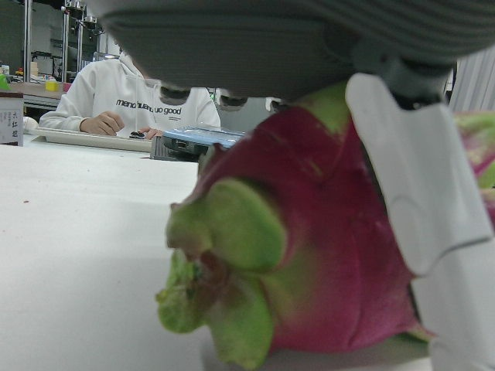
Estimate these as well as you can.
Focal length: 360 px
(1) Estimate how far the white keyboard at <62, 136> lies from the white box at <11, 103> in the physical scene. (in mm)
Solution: 323 millimeters
